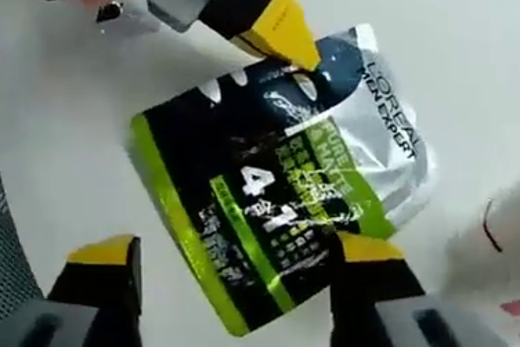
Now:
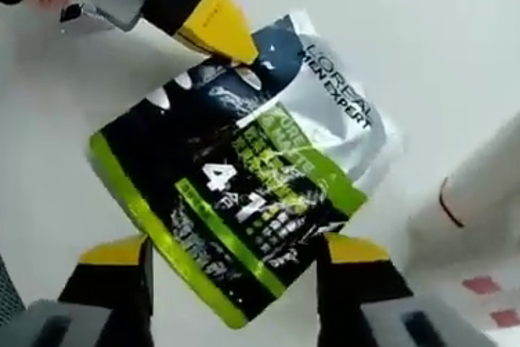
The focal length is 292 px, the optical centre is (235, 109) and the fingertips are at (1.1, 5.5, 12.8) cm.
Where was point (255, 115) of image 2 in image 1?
[304, 125]
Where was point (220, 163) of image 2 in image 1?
[260, 168]
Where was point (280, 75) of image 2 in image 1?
[336, 88]
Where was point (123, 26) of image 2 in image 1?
[180, 27]
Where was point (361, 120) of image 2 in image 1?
[407, 150]
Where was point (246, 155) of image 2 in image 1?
[288, 165]
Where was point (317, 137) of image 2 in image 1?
[361, 159]
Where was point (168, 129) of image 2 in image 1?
[214, 124]
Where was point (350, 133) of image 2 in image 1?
[394, 161]
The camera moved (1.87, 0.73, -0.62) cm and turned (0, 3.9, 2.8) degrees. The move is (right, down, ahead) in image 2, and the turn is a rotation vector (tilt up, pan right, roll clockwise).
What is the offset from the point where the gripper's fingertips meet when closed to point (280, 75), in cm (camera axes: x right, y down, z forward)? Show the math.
Same point in image 1: (336, 88)
Lens distortion: too large to triangulate
Estimated depth: about 16.1 cm
Right of the camera = (x - centre x) * depth / focal length = (280 - 235) * 16.1 / 292 = 2.5 cm
Down from the camera = (y - centre y) * depth / focal length = (75 - 109) * 16.1 / 292 = -1.9 cm
From the fingertips = (right, down, depth) - fingertips = (2.5, -1.9, 16.1) - (1.1, 5.5, 12.8) = (1.4, -7.4, 3.3) cm
Between the fingers? no
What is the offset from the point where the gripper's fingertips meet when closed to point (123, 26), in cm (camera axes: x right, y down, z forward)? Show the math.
Same point in image 1: (180, 27)
Lens distortion: too large to triangulate
Estimated depth: about 13.9 cm
Right of the camera: about -5.8 cm
Down from the camera: about -4.3 cm
From the fingertips = (right, down, depth) - fingertips = (-5.8, -4.3, 13.9) - (1.1, 5.5, 12.8) = (-6.9, -9.8, 1.1) cm
Between the fingers? no
